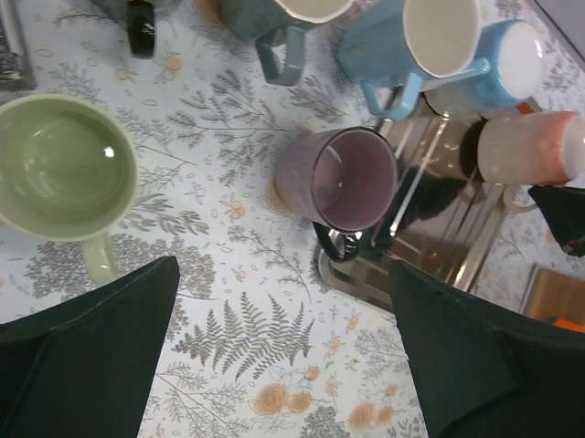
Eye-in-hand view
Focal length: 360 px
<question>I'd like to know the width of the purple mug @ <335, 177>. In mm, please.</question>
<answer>95</answer>
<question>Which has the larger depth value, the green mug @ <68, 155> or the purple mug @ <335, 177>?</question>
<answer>purple mug</answer>
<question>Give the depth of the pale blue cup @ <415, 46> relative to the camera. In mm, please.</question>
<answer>298</answer>
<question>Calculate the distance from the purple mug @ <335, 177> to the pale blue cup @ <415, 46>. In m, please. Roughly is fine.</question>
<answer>0.14</answer>
